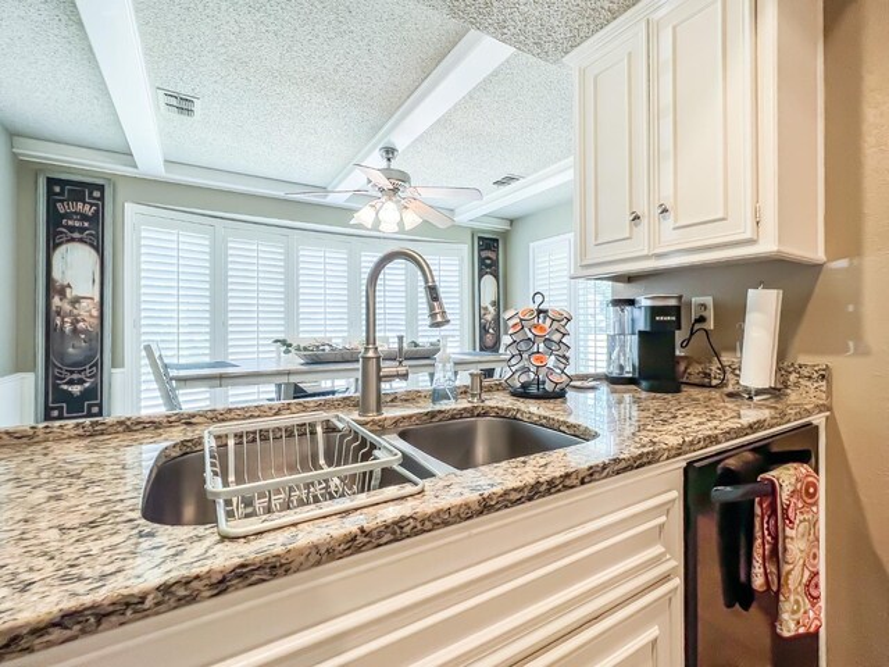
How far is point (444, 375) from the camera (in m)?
1.324
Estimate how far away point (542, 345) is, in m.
1.476
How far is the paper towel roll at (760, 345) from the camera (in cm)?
125.9
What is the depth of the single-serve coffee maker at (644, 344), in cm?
150.3
